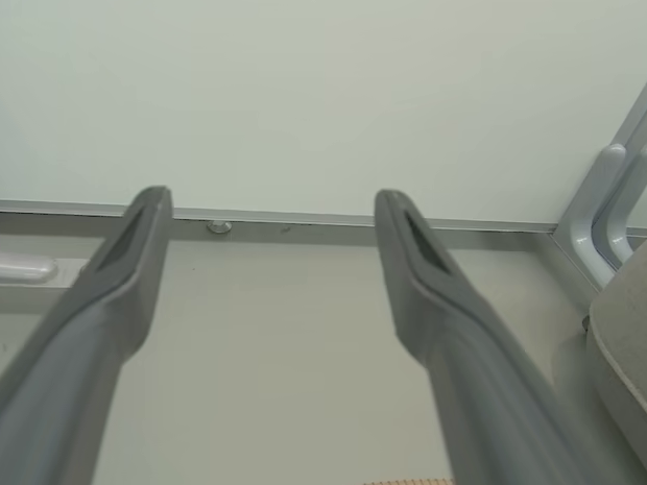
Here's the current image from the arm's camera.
**Question:** Give the depth of pixel [224, 456] relative to the camera. Use centimetres. Digits only.
**Answer:** 55.1

**Question:** From where the camera stands, is pixel [490, 371] or pixel [205, 160] closer?
**Answer:** pixel [490, 371]

**Question:** Distance of pixel [58, 88] from the lens? Use centimetres. Digits only.
**Answer:** 53.5

**Question:** What's the distance from my viewpoint to pixel [393, 387]? Use centimetres. Digits only.
**Answer:** 66.7

**Question:** Now determine: pixel [32, 398] or pixel [372, 469], which is farther from the camera?
**Answer:** pixel [372, 469]

**Question:** How far is pixel [490, 371] located from pixel [32, 398]? Use centimetres. Digits only.
**Answer:** 5.8

